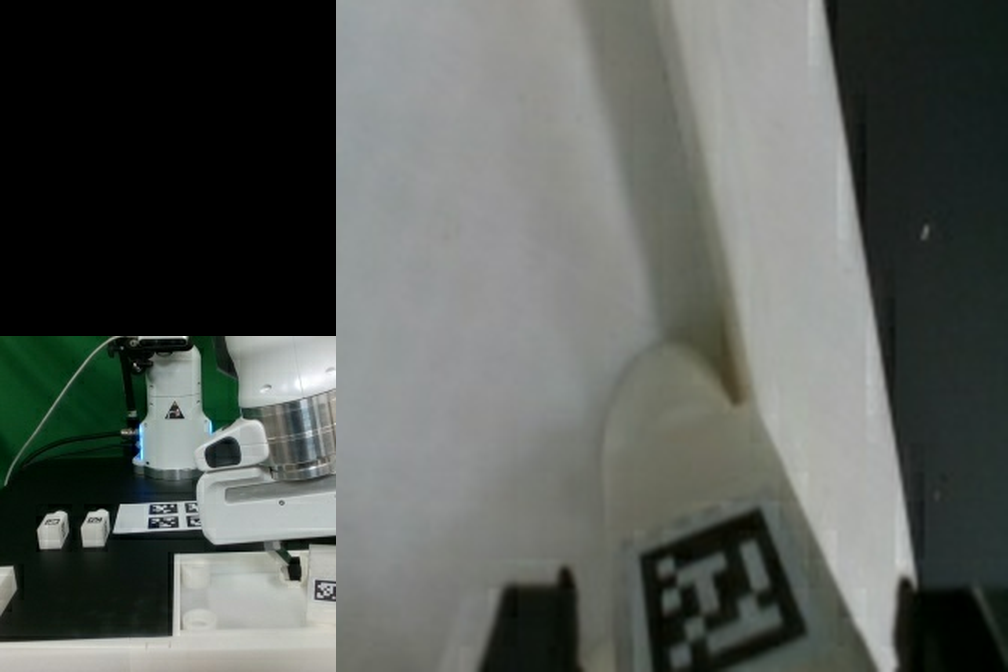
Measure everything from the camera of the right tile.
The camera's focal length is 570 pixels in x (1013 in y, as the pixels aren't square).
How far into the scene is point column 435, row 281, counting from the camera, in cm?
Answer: around 12.3 cm
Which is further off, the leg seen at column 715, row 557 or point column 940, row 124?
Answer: point column 940, row 124
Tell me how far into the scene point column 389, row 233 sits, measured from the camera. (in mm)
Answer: around 120 mm
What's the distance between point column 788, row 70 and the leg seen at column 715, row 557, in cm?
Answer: around 5.2 cm
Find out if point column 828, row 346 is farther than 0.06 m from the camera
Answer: yes
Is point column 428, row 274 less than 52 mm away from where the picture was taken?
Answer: no
